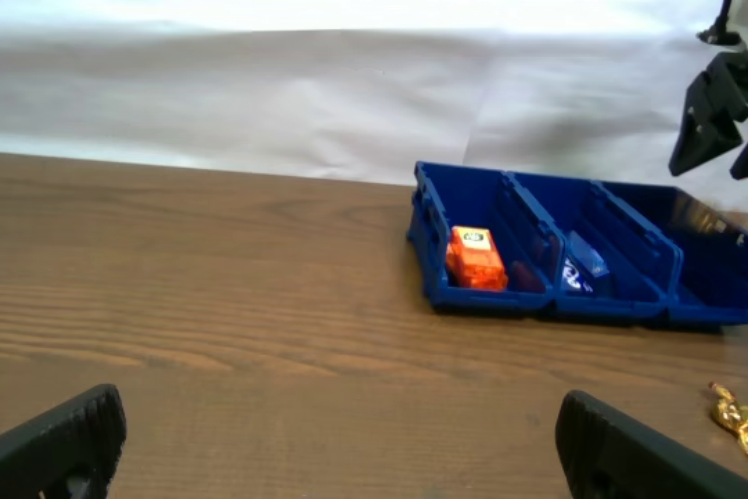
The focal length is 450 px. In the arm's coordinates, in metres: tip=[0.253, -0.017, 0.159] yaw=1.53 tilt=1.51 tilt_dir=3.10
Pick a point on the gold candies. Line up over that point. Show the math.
Gold candies: pixel (745, 422)
Going straight down, the gripper lands: below the picture
Error right in the picture ≈ 0.298 m
Error up in the picture ≈ 0.161 m
Picture right, in the arm's axes = (cos(yaw), sin(yaw)) = (cos(1.53), sin(1.53)) = (0.041, 0.999)
Picture up, in the arm's axes = (-sin(yaw), cos(yaw)) = (-0.999, 0.041)
Move = error right × picture right + error up × picture up = 0.298 × (0.041, 0.999) + 0.161 × (-0.999, 0.041) = (-0.149, 0.304) m
New position = tip + move = (0.253, -0.017) + (-0.149, 0.304) = (0.104, 0.287) m
Length of the move = √((-0.149)² + 0.304²) = 0.339 m
Lined up already (within 0.02 m)? 0.339 ≥ 0.02, so no
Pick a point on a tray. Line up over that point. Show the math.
Tray: pixel (618, 309)
Going straight down, the gripper lands: below the picture
Error right in the picture ≈ 0.248 m
Error up in the picture ≈ 0.256 m
Picture right, in the arm's axes = (cos(yaw), sin(yaw)) = (cos(1.53), sin(1.53)) = (0.041, 0.999)
Picture up, in the arm's axes = (-sin(yaw), cos(yaw)) = (-0.999, 0.041)
Move = error right × picture right + error up × picture up = 0.248 × (0.041, 0.999) + 0.256 × (-0.999, 0.041) = (-0.246, 0.258) m
New position = tip + move = (0.253, -0.017) + (-0.246, 0.258) = (0.007, 0.241) m
Length of the move = √((-0.246)² + 0.258²) = 0.356 m
Lined up already (within 0.02 m)? 0.356 ≥ 0.02, so no
